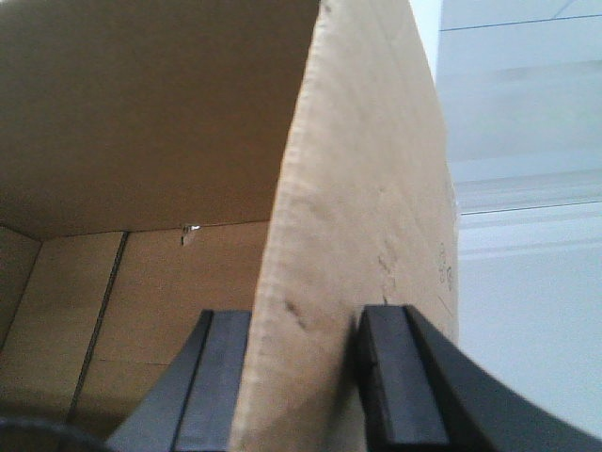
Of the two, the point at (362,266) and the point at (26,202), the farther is the point at (26,202).
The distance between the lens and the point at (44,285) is 44.3 cm.
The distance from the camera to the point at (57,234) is 44.9 cm.
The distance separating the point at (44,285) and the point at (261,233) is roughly 22.1 cm.
